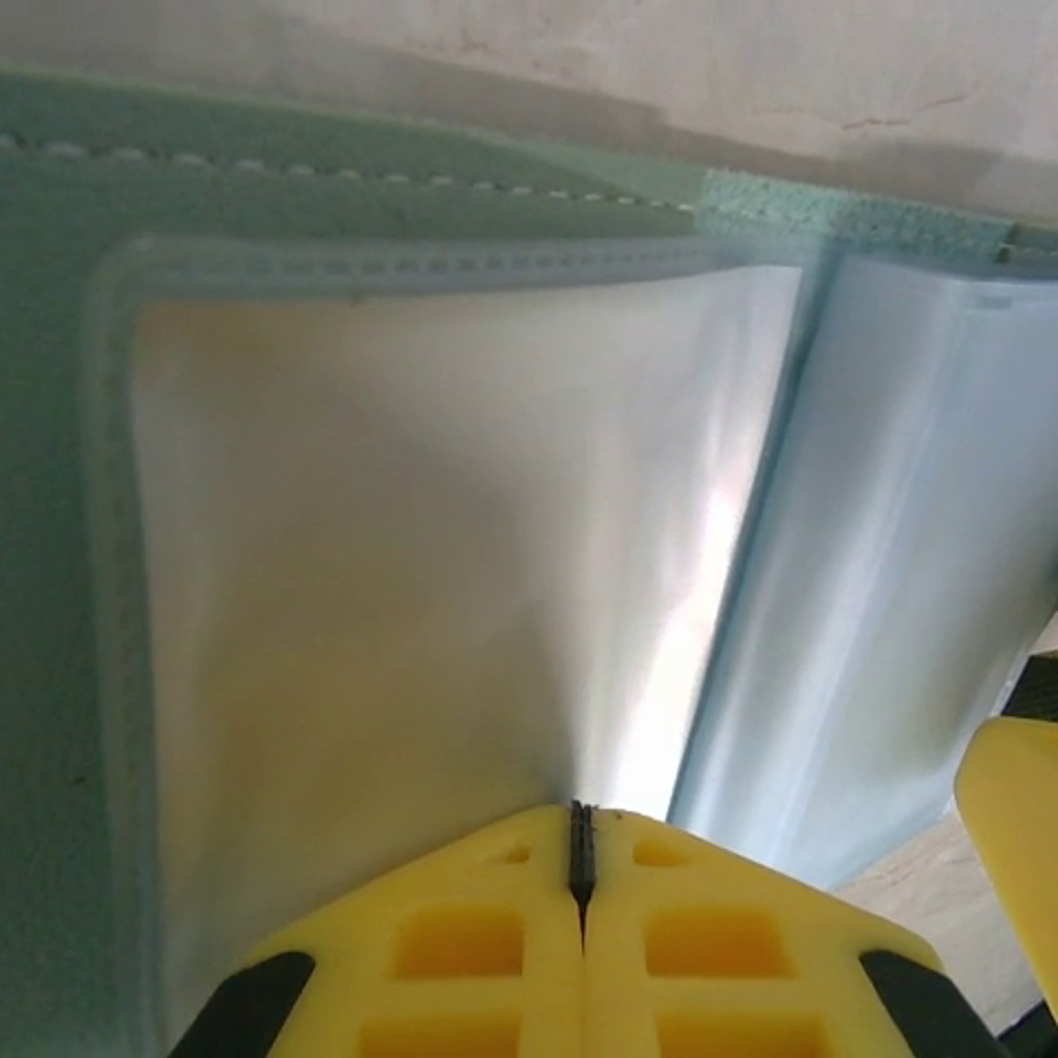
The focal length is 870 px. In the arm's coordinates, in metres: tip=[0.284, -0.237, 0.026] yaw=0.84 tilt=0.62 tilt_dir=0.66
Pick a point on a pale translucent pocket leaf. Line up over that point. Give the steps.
Pale translucent pocket leaf: at (435, 552)
Going straight down, the gripper lands at: (537, 803)
Gap right in the picture ≈ -0.009 m
Gap up in the picture ≈ 0.039 m
Picture right, in the arm's axes = (cos(yaw), sin(yaw)) = (cos(0.84), sin(0.84)) = (0.667, 0.745)
Picture up, in the arm's axes = (-sin(yaw), cos(yaw)) = (-0.745, 0.667)
Move = gap right × picture right + gap up × picture up = -0.009 × (0.667, 0.745) + 0.039 × (-0.745, 0.667) = (-0.035, 0.019) m
Goal = tip + move = (0.284, -0.237) + (-0.035, 0.019) = (0.249, -0.218) m
Distance to move = √((-0.035)² + 0.019²) = 0.040 m
Lined up before moving (within 0.02 m)? 0.040 ≥ 0.02, so no
